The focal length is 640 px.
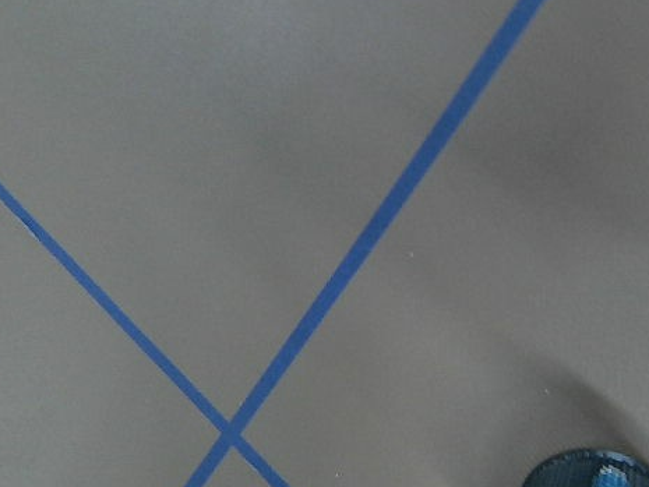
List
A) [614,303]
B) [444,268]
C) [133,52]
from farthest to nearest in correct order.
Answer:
1. [133,52]
2. [444,268]
3. [614,303]

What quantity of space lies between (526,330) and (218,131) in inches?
8.14

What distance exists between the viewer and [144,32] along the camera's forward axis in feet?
1.305

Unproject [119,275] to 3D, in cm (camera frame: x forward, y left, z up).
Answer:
(43.3, 13.5, -2.1)

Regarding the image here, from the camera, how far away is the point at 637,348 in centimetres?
28.9

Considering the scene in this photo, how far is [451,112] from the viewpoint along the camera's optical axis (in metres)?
0.316

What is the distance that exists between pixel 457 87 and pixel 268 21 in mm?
115

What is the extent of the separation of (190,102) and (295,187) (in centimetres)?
8.6

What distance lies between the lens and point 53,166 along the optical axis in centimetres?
44.8

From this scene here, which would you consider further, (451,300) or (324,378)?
(324,378)

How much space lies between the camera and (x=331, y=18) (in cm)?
33.9

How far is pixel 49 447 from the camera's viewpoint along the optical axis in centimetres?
48.8

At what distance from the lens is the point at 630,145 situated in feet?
0.920

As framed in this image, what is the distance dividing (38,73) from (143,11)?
9.8cm

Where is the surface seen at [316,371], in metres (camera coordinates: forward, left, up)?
(0.371, 0.005, -0.074)

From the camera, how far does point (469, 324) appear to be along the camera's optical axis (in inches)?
12.80

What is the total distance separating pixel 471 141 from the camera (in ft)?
1.028

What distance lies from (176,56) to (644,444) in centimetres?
32.8

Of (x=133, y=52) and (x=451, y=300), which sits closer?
(x=451, y=300)

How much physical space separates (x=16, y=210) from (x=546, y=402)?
378mm

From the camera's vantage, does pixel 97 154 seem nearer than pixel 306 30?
No

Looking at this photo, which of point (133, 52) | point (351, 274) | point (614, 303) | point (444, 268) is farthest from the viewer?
point (133, 52)

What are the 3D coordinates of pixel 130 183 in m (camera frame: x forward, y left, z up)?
(0.418, 0.123, 0.038)
